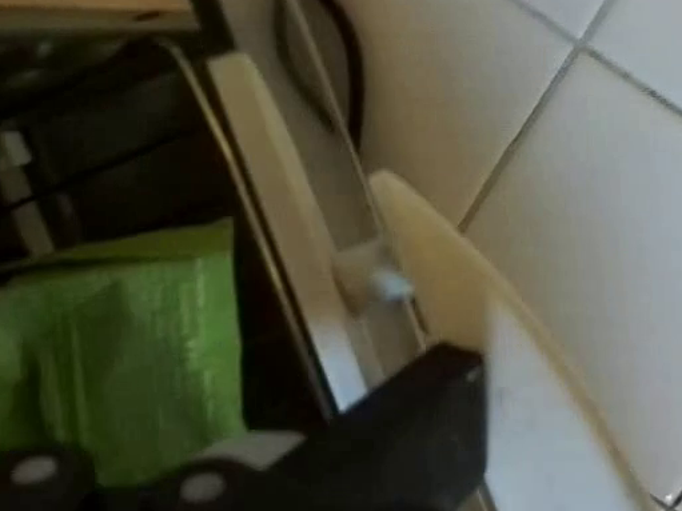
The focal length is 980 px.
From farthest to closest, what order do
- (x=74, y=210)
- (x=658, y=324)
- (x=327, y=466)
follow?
(x=74, y=210) → (x=658, y=324) → (x=327, y=466)

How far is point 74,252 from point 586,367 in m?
0.161

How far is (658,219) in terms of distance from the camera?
0.980ft

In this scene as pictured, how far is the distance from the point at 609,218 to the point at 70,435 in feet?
0.562

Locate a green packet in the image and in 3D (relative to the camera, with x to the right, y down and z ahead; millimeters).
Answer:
(100, 346), at (-64, 24, 284)

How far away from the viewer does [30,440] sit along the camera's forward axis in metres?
0.294

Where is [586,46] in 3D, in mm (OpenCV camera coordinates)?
(77, -66, 297)

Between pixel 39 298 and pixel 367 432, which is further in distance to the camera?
pixel 39 298

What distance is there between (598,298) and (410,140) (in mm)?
82

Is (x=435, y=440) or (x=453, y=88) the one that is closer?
(x=435, y=440)

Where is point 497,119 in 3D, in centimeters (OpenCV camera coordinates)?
(5.1, -4.4, 31.4)

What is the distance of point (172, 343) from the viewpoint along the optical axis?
27.7 cm

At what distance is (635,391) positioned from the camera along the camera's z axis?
0.314 m

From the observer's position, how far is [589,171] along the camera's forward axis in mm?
305

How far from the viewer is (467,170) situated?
0.322 m

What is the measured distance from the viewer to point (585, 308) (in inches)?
12.39

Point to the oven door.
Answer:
(334, 196)

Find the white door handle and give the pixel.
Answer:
(538, 431)

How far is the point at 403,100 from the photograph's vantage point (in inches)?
12.85

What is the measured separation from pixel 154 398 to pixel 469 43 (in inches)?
5.67
